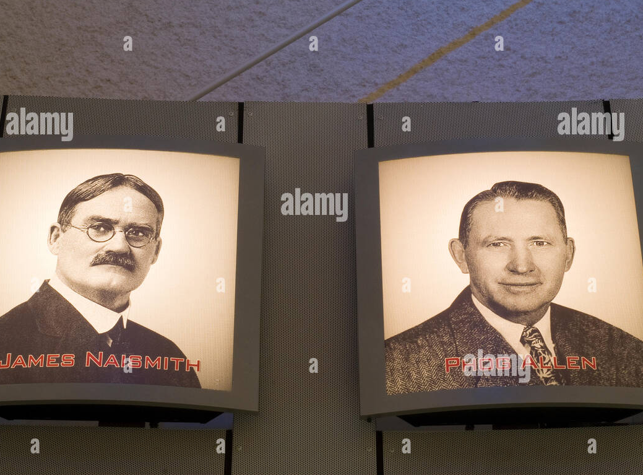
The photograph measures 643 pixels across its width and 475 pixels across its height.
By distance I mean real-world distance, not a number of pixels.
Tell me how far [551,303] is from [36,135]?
1.33m

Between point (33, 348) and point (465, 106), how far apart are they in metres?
1.27

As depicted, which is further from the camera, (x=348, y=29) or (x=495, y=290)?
(x=348, y=29)

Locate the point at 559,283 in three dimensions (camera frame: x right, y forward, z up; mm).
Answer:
(553, 1880, -107)

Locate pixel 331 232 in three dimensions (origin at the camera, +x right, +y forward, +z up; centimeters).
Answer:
(3, 209, 1)

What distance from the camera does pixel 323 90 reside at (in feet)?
9.86

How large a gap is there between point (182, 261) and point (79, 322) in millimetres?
274

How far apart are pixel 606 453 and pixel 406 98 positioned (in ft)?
5.12

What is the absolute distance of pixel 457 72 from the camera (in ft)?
9.98

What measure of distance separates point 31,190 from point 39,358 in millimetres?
431

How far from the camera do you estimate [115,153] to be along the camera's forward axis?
2.00 meters

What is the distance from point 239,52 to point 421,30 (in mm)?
711

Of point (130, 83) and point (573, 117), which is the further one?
point (130, 83)

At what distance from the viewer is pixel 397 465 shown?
6.09ft

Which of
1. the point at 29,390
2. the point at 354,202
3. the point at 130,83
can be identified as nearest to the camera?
the point at 29,390

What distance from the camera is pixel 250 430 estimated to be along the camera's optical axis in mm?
1894

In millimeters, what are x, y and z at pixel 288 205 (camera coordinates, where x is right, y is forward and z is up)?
(-86, 2116, 83)

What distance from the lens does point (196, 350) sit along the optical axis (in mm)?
1831

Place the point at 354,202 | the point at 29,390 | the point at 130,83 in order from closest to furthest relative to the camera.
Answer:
the point at 29,390 → the point at 354,202 → the point at 130,83

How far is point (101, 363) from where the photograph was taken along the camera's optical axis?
1778 mm

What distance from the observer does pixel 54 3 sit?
10.2 ft

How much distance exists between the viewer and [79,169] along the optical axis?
1984 mm

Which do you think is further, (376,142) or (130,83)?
(130,83)
